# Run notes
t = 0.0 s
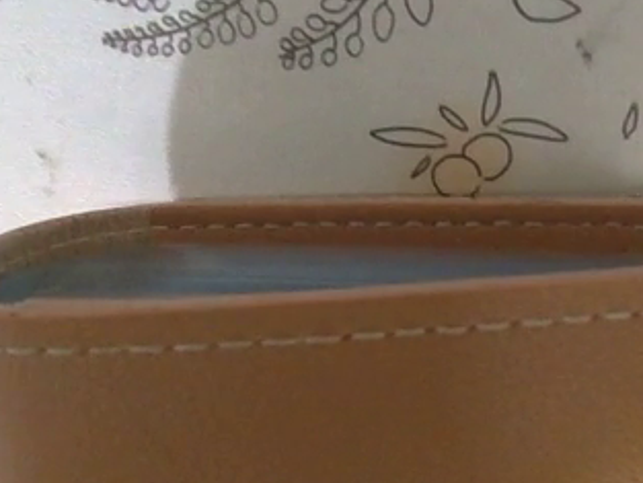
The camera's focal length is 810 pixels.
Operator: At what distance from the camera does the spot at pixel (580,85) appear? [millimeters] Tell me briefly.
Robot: Close to 82 mm.
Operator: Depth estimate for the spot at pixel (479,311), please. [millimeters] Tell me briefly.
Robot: Looks like 53 mm.
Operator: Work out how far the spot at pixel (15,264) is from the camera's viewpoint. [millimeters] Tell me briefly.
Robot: Maybe 75 mm.
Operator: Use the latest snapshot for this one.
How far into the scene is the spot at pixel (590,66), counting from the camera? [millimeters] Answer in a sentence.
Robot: I'd say 81 mm.
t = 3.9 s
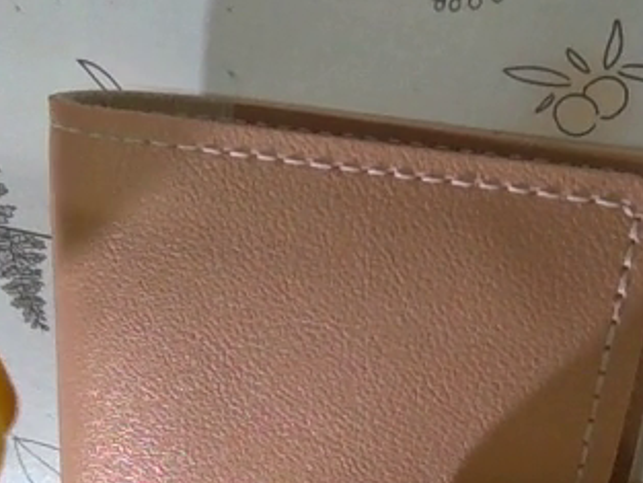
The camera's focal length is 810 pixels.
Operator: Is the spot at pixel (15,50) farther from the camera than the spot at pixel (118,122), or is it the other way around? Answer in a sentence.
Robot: The farther one is the spot at pixel (15,50).
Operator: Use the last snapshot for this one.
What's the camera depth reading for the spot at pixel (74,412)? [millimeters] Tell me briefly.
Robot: Roughly 105 mm from the viewpoint.
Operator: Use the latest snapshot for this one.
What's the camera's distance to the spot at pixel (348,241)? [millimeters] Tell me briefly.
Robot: 87 mm, roughly.
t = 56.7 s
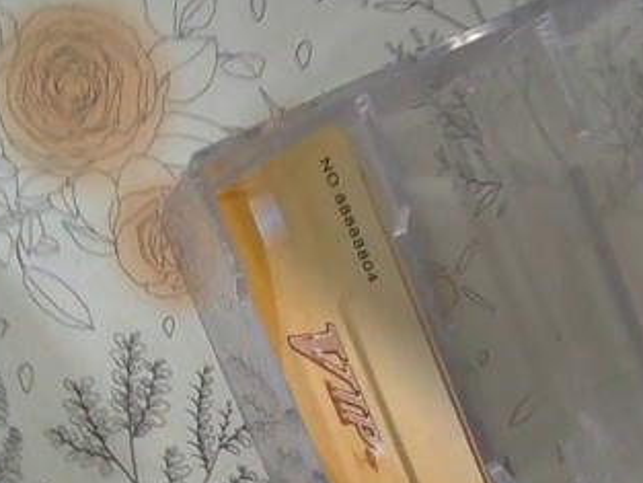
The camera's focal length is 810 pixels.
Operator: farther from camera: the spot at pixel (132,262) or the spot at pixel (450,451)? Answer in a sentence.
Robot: The spot at pixel (132,262) is more distant.
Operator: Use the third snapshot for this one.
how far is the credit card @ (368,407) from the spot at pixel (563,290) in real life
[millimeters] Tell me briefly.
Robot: Looks like 63 mm.
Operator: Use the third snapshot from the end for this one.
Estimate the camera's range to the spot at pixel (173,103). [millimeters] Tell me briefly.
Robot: 87 mm from the camera.
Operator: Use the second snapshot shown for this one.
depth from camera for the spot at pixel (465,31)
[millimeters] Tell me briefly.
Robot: Close to 99 mm.
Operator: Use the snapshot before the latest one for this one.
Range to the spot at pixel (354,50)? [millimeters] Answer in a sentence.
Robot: Its depth is about 104 mm.
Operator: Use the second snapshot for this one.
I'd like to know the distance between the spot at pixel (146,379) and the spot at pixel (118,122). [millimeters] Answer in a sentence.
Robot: It comes to 31 mm.
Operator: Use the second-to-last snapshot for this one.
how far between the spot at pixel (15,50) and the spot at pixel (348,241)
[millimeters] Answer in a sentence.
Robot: I get 64 mm.
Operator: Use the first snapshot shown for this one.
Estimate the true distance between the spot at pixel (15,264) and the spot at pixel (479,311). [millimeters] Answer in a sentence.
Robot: It's about 44 mm.
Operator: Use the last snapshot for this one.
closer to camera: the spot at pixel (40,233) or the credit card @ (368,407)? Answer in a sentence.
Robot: That's the credit card @ (368,407).
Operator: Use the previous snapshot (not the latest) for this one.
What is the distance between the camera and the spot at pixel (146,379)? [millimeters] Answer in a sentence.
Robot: The spot at pixel (146,379) sits about 98 mm away.
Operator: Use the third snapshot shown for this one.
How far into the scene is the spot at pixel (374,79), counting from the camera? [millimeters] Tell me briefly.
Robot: Somewhere near 194 mm.
